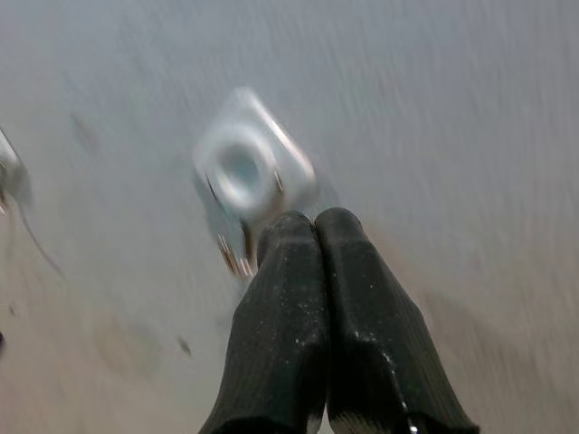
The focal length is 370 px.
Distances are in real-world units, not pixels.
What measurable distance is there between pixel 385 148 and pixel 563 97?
0.149 ft

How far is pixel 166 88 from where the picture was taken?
0.511ft

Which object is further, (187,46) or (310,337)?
(187,46)

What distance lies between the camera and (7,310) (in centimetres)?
33.0

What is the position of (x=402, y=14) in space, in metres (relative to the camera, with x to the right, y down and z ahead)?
(0.031, -0.057, 0.102)

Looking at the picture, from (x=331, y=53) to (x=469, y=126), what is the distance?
47 mm

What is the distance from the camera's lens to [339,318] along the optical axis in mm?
63

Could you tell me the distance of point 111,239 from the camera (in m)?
0.21

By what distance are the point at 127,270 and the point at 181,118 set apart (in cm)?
10.6

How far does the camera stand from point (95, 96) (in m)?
0.18

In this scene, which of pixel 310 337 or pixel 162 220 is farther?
pixel 162 220

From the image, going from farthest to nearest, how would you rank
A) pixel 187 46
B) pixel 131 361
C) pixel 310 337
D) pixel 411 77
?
1. pixel 131 361
2. pixel 187 46
3. pixel 411 77
4. pixel 310 337

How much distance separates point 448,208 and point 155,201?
0.443 ft

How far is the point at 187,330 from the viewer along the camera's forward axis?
19.9 cm

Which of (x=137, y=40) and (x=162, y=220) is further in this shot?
(x=162, y=220)

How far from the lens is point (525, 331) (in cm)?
11.1

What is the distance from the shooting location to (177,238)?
18.1 centimetres

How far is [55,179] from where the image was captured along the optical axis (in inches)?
8.83

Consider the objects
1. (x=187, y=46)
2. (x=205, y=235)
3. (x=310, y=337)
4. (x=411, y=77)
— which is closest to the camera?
(x=310, y=337)

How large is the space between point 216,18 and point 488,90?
0.313ft

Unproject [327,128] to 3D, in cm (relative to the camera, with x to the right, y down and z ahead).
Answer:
(1.2, -2.9, 12.3)

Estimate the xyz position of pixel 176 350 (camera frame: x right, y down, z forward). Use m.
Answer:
(-0.065, 0.076, 0.209)

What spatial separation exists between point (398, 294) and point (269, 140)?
0.271ft
